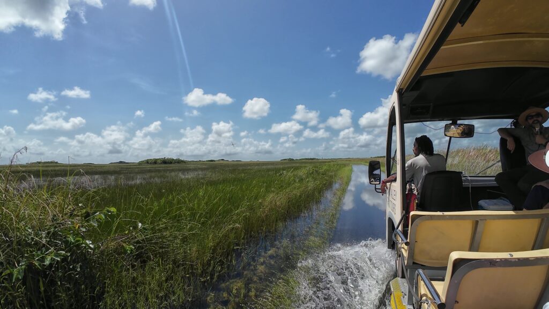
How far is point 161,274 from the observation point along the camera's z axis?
3.31 meters

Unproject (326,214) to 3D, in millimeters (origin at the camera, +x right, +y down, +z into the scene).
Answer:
(1639, 1911, 7902)

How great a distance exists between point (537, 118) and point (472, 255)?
9.89ft

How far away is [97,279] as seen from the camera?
2760 millimetres

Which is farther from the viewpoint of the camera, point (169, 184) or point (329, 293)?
point (169, 184)

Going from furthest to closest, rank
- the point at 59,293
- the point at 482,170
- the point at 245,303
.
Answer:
the point at 482,170 → the point at 245,303 → the point at 59,293

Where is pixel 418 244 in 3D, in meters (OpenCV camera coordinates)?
(1.10, 0.68, 1.90)

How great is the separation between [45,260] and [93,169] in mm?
32981

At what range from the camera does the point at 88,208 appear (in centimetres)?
302

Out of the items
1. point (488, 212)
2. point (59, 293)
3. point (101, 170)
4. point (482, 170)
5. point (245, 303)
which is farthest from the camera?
point (101, 170)

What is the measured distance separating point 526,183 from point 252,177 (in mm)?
11690

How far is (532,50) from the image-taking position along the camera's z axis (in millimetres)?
2318

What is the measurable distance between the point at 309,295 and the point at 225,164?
1753 inches

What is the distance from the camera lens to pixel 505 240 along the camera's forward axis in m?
1.78

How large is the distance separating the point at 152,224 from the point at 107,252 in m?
1.32

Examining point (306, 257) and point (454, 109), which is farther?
point (306, 257)

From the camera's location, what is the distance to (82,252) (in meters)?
2.56

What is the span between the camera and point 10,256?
2.12 meters

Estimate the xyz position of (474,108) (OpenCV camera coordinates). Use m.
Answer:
(2.95, -0.68, 3.68)

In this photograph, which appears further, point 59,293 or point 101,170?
point 101,170

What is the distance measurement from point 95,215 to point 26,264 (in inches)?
23.9

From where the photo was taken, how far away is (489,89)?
10.7 feet

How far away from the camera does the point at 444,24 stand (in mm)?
1465
